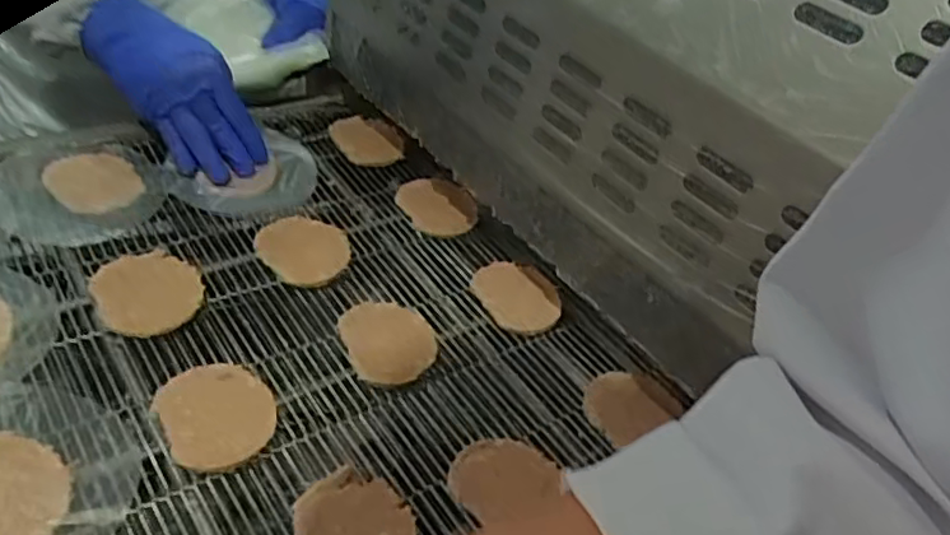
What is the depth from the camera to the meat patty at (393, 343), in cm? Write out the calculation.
Opposite edges: (342, 343), (438, 343)
Actual size across the line of sight ~ 6.4 cm
Apparent size = 438 - 342 = 96 px
Focal length ~ 760 px
Distance from the camera = focal length * actual size / apparent size = 760 * 6.4 / 96 = 50.7 cm
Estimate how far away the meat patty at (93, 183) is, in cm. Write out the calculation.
Opposite edges: (44, 187), (142, 179)
Actual size across the line of sight ~ 7.3 cm
Apparent size = sqrt((142 - 44)**2 + (187 - 179)**2) = 98 px
Distance from the camera = focal length * actual size / apparent size = 760 * 7.3 / 98 = 56.6 cm
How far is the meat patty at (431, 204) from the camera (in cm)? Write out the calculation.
Opposite edges: (396, 203), (477, 204)
Actual size across the line of sight ~ 6.7 cm
Apparent size = sqrt((477 - 396)**2 + (204 - 203)**2) = 81 px
Distance from the camera = focal length * actual size / apparent size = 760 * 6.7 / 81 = 62.9 cm
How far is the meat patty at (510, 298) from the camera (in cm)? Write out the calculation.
Opposite edges: (474, 294), (558, 295)
Actual size across the line of sight ~ 6.4 cm
Apparent size = sqrt((558 - 474)**2 + (295 - 294)**2) = 84 px
Distance from the camera = focal length * actual size / apparent size = 760 * 6.4 / 84 = 57.9 cm
